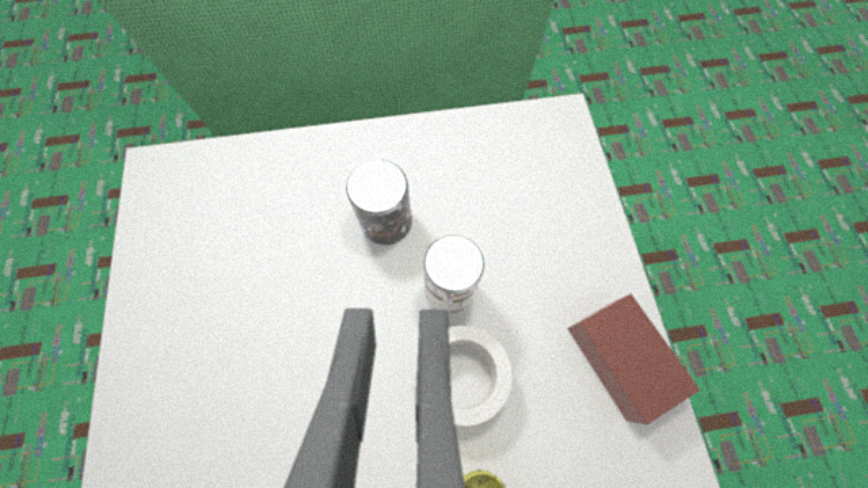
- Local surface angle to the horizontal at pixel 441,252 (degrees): 0
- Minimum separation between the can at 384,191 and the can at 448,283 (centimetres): 6.2
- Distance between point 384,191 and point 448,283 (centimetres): 13.5
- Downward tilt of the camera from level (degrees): 70
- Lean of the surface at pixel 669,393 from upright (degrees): 90
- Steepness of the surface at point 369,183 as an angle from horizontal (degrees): 0
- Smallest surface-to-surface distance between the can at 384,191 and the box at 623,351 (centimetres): 24.7
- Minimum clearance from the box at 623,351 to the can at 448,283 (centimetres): 12.8
